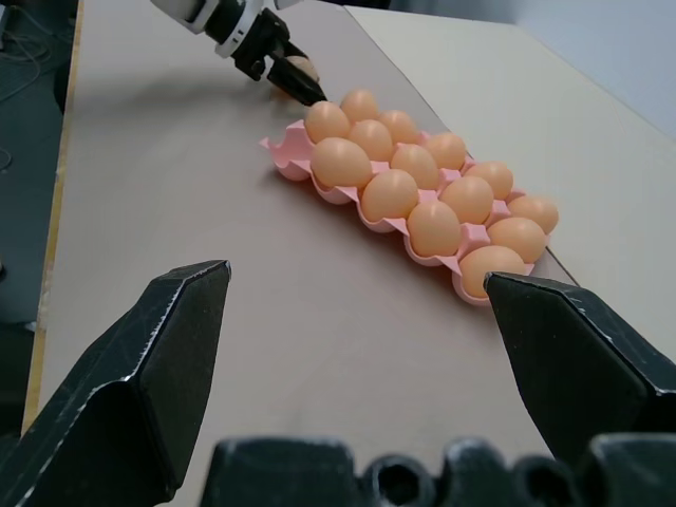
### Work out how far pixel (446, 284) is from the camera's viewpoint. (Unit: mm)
314mm

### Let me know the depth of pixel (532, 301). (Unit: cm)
8.3cm

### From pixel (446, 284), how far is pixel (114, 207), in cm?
24.7cm

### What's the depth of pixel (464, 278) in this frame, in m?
0.289m

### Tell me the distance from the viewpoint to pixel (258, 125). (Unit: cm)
40.7cm

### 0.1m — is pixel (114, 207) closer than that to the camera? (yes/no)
no

